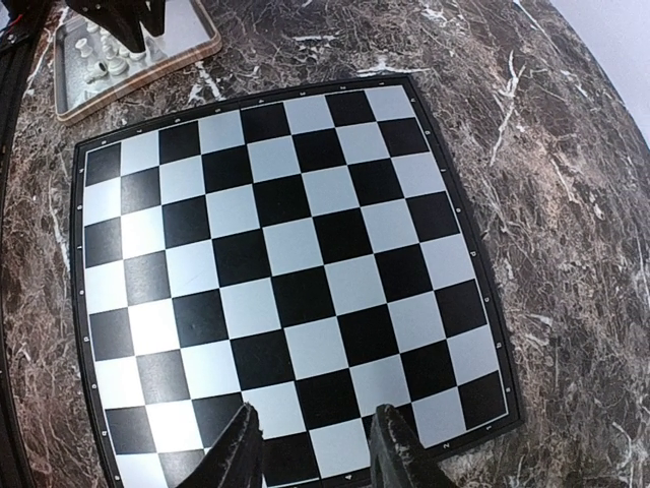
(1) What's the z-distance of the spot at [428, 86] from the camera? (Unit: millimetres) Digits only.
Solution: 275
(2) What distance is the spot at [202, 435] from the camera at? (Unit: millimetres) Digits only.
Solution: 179
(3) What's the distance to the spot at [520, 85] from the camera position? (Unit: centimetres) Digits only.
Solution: 28.6
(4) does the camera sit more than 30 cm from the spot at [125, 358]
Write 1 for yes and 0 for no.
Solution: 0
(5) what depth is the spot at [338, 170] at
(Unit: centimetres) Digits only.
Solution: 22.9
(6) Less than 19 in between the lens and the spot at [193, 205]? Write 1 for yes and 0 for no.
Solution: 1
